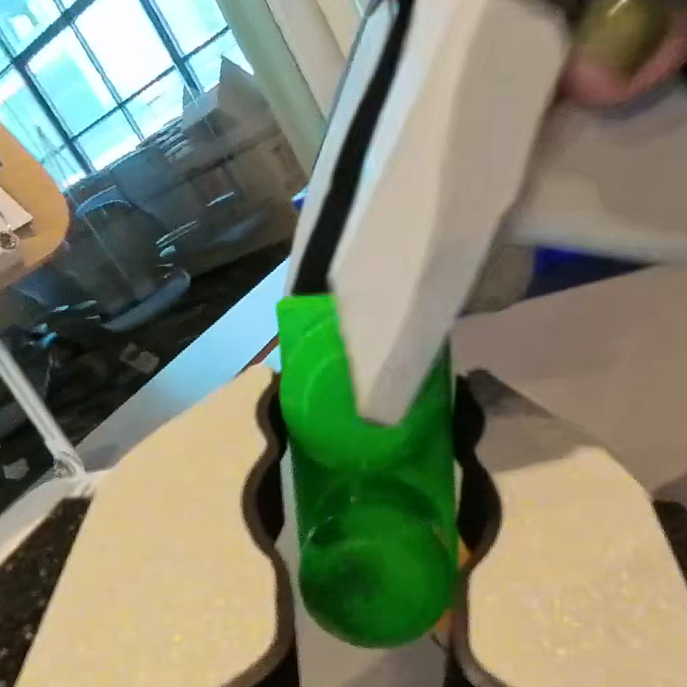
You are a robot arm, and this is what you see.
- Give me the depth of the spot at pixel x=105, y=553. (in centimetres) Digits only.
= 8.3
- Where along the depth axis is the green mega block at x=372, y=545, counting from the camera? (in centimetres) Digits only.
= 10.5
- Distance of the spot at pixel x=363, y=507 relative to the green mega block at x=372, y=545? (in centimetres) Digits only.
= 0.6
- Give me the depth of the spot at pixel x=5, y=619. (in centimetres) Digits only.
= 7.4
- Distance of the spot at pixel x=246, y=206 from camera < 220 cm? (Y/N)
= N
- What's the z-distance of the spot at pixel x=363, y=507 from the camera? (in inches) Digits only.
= 4.2
